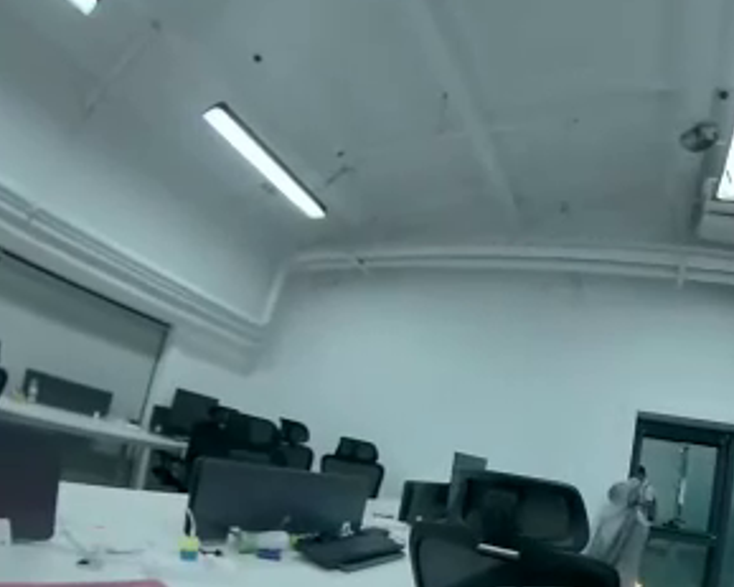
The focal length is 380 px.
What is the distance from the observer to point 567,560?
1.887 ft

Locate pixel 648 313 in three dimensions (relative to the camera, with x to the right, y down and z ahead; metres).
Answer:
(2.115, 0.051, 2.422)

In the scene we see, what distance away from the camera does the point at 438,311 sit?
11.528 ft

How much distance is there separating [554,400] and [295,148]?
10.203ft

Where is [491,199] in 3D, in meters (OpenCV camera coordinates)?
(1.044, -0.868, 3.348)

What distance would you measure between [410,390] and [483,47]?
2.633m

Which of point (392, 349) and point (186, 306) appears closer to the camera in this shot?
point (392, 349)

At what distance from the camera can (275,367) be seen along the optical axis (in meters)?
4.426

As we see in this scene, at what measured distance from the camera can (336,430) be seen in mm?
3576

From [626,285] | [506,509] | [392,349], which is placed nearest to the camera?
[506,509]

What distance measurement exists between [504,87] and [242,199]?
298.9 centimetres

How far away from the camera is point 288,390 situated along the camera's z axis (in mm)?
4168

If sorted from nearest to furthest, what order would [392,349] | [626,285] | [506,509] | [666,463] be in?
[506,509]
[666,463]
[626,285]
[392,349]

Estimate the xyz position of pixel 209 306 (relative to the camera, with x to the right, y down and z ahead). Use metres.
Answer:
(-1.507, 0.080, 3.887)

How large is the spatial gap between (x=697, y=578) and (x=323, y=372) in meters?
3.881

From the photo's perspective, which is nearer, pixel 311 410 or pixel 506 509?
pixel 506 509

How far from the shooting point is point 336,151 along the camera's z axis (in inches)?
138.58

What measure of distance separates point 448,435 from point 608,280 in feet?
6.132

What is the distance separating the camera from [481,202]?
341.4 centimetres

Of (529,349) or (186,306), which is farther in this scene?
(186,306)

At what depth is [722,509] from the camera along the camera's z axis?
160.7 centimetres

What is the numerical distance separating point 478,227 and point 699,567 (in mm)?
3590

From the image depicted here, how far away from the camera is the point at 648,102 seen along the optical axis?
2.012m
